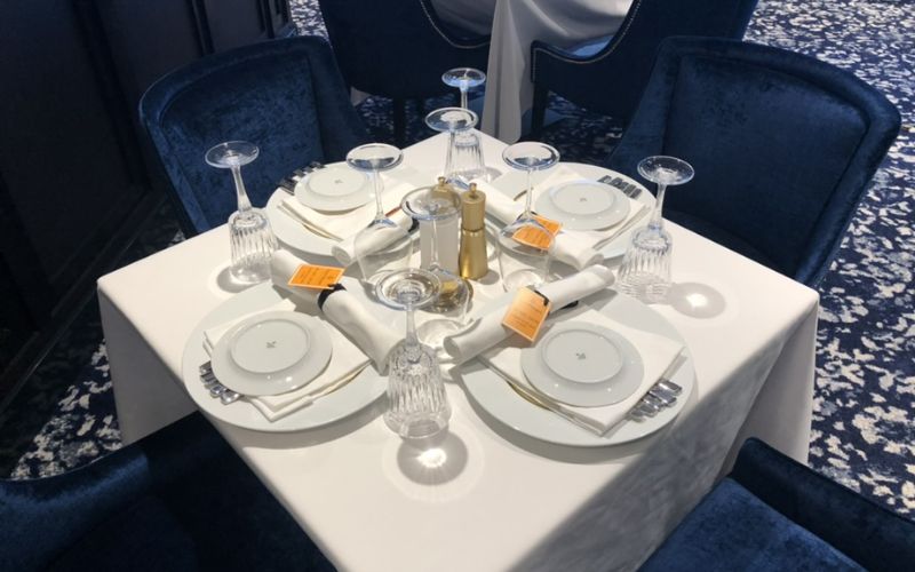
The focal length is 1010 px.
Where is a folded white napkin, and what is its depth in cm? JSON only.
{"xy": [602, 414], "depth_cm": 130.4}
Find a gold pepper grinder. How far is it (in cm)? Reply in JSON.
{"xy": [472, 235], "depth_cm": 154.4}
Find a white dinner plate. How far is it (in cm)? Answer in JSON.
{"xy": [555, 422], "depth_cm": 131.5}
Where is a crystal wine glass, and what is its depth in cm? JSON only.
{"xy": [413, 360], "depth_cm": 132.0}
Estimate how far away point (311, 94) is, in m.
2.281
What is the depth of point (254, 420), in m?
1.327
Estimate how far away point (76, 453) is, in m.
2.272
